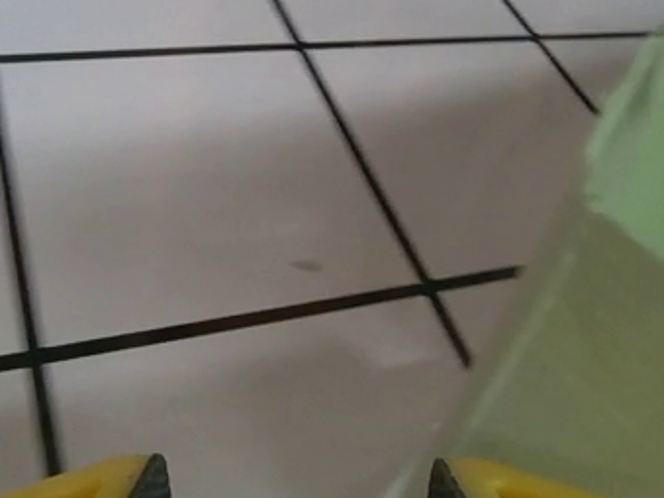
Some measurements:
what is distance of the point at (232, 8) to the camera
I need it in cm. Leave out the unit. 26.1
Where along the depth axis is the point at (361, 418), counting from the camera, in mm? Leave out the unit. 177
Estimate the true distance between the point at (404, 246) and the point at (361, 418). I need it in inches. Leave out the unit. 2.2
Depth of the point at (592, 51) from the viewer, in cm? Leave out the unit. 30.4
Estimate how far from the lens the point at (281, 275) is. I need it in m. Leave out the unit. 0.196
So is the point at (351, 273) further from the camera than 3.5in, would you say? yes
